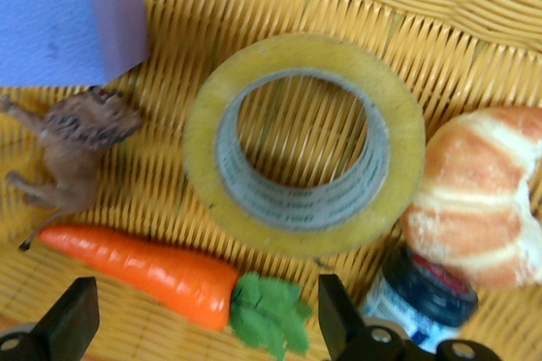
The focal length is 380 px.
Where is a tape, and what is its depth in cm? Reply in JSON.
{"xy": [327, 219], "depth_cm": 19.4}
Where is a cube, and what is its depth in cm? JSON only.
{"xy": [53, 1], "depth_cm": 15.8}
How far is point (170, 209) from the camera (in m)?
0.255
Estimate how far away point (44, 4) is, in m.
0.158
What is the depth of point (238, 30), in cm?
21.1
